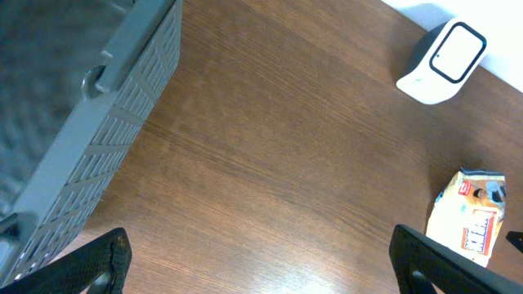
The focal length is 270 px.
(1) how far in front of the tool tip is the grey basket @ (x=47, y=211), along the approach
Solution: Close to 0.046 m.
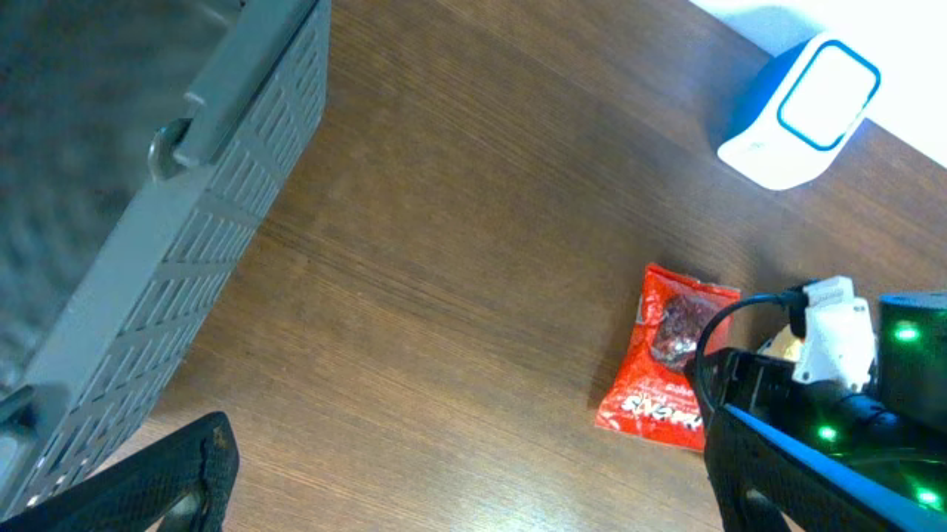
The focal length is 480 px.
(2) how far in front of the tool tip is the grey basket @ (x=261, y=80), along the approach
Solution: Close to 0.101 m.
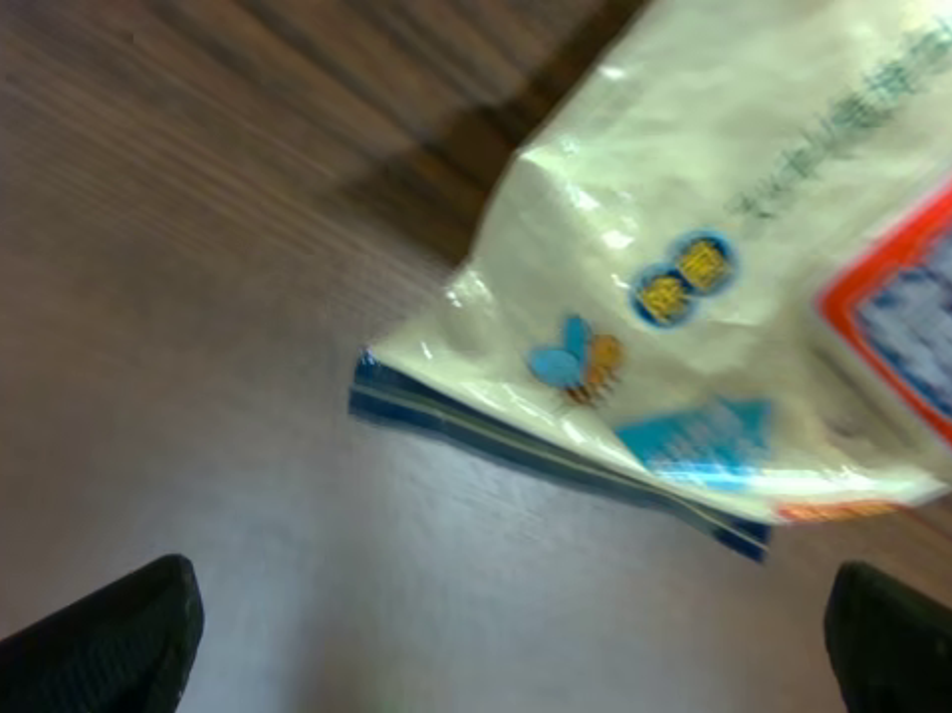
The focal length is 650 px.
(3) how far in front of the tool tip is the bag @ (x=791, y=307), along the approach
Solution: Close to 0.040 m.
